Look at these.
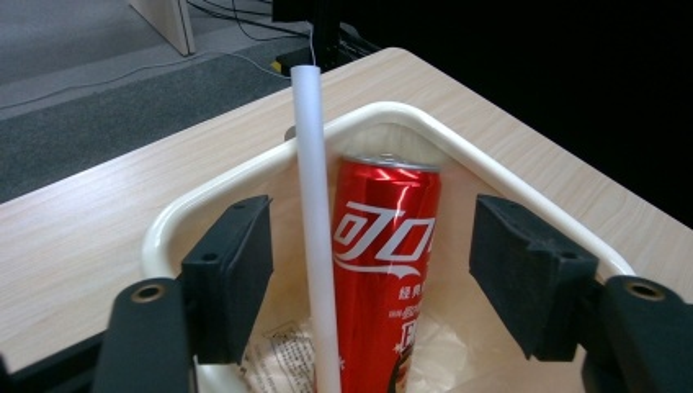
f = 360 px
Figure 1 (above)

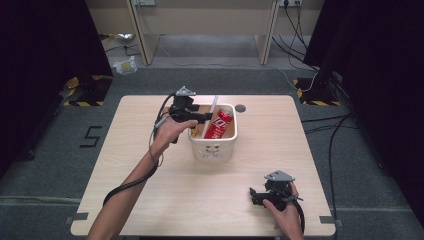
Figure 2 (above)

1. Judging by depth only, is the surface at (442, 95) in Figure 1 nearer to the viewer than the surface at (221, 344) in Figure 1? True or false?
false
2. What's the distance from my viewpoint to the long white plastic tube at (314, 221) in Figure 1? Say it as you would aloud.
one hundred fifty-eight millimetres
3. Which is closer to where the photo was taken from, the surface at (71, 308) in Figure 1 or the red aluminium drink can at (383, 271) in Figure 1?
the red aluminium drink can at (383, 271) in Figure 1
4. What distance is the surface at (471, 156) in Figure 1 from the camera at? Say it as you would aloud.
one hundred eighty-three millimetres
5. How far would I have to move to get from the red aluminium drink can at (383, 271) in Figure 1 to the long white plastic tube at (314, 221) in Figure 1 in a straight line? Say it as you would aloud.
forty-four millimetres
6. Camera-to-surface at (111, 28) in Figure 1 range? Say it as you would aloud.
one thousand five hundred forty millimetres
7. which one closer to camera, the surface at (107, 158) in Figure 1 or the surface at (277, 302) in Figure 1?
the surface at (277, 302) in Figure 1
